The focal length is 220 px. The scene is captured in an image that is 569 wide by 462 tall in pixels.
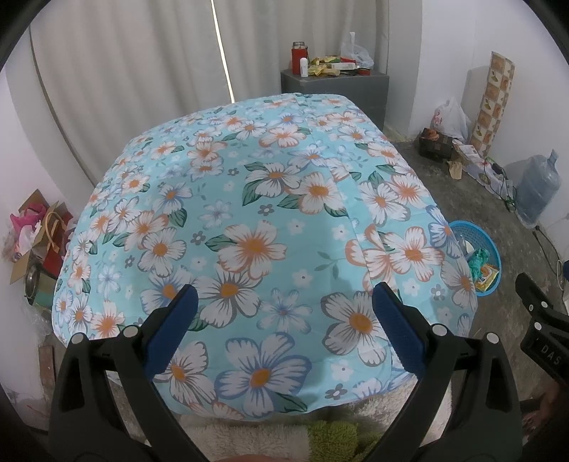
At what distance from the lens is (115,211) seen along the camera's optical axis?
0.28m

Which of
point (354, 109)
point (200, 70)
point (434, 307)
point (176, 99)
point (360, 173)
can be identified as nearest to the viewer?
point (434, 307)

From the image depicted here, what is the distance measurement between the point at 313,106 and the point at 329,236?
36.3 cm

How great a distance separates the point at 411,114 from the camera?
3.348ft

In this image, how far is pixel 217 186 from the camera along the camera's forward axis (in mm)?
281

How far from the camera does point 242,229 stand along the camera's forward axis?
232mm

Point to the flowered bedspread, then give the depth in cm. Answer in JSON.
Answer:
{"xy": [256, 220], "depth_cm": 23.6}

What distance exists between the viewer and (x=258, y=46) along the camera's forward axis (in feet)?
2.67

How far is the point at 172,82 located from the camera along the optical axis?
33.10 inches

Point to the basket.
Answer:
[493,245]

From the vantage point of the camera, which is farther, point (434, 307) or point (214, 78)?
point (214, 78)

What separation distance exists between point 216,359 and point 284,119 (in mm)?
391

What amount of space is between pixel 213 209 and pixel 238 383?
19.4cm

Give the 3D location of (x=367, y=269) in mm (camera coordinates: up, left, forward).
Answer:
(-40, -77, 193)

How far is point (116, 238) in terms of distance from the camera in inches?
9.48

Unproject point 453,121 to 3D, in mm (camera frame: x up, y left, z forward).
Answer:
(669, -1066, 956)

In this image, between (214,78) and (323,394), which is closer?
(323,394)

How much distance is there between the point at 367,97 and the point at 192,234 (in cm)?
116.0

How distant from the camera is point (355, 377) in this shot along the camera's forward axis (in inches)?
5.25
